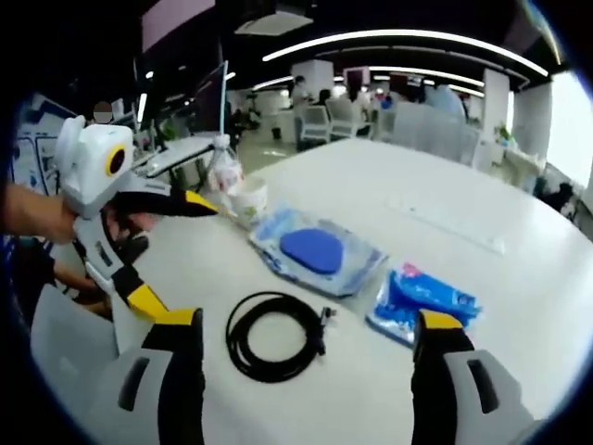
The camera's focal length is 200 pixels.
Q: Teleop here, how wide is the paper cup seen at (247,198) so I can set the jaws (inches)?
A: It measures about 2.9 in.
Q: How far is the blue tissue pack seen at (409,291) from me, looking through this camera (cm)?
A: 19.7 cm or so.
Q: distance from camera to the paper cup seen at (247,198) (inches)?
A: Depth: 12.8 in.
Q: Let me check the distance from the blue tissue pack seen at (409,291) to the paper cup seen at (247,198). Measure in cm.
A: Around 28.2 cm.
